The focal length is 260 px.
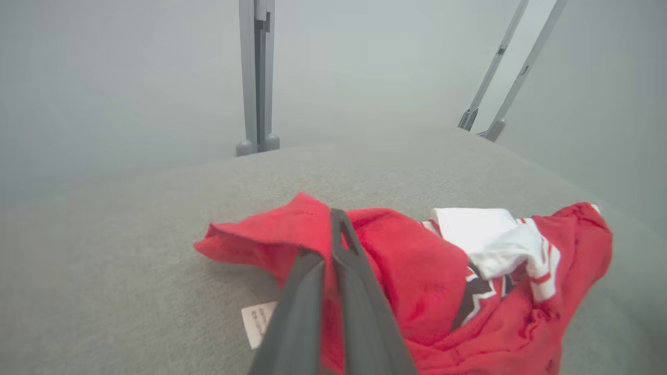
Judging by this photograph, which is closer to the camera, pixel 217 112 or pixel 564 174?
pixel 217 112

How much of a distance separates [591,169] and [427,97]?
590 mm

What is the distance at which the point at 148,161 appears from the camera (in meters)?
0.512

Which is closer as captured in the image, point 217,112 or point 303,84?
point 217,112

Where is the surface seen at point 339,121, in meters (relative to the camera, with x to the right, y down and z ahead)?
(0.018, -0.228, 0.765)

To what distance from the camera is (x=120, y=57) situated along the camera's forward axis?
393mm

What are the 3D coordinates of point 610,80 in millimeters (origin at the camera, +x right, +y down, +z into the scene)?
(848, -359, 734)

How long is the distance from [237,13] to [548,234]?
57.0cm

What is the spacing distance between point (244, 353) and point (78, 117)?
498 mm

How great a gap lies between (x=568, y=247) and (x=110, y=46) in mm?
629

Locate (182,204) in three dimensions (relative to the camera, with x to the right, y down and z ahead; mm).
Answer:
(-148, 6, 249)

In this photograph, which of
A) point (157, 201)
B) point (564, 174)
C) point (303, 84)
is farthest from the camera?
point (564, 174)

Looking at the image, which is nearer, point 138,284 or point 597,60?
point 138,284

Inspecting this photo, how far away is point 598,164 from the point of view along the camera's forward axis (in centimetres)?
79.2

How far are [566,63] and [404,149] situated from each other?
34.56 inches

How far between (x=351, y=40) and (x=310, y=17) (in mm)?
128

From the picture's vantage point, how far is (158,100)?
1.510 ft

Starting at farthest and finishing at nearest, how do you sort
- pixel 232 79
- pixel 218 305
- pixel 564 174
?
pixel 564 174, pixel 232 79, pixel 218 305

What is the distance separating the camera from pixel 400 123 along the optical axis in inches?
36.84

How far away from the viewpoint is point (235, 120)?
574 millimetres

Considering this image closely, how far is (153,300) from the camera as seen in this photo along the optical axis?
6.62 inches

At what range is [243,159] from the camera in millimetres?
335

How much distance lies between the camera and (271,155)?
0.351 meters
